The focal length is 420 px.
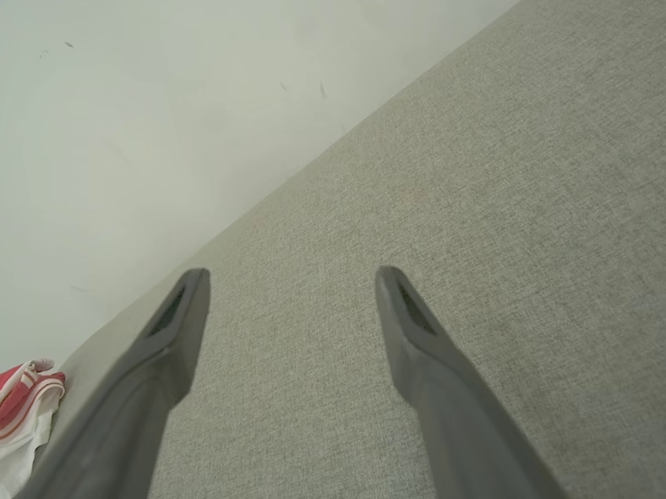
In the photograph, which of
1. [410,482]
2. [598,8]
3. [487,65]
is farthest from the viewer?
[487,65]

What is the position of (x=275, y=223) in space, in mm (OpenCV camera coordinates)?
(-49, -23, 353)

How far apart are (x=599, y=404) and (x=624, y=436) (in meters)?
0.011

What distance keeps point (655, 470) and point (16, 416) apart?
54.4cm

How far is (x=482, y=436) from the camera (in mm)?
67

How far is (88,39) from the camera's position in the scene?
1.464 feet

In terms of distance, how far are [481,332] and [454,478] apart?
112 mm

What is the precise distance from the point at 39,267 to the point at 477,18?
76.3 centimetres

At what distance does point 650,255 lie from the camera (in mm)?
148

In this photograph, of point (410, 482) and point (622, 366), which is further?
point (410, 482)

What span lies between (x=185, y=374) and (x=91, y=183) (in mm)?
599

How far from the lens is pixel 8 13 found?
0.426m

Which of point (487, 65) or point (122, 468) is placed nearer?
point (122, 468)

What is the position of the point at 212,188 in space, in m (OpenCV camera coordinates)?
(-0.175, -0.089, 0.588)

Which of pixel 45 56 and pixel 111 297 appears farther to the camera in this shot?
pixel 111 297

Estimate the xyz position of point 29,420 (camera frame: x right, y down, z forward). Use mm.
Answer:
(-328, 185, 425)

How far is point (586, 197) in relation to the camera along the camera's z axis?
174 mm

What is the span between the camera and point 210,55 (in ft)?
1.530

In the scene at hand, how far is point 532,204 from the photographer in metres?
0.189

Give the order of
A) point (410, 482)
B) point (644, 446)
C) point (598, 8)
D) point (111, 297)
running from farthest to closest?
point (111, 297), point (598, 8), point (410, 482), point (644, 446)

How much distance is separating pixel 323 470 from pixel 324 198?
192 mm

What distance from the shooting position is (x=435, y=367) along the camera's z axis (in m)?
0.080

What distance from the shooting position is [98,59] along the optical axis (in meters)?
0.462
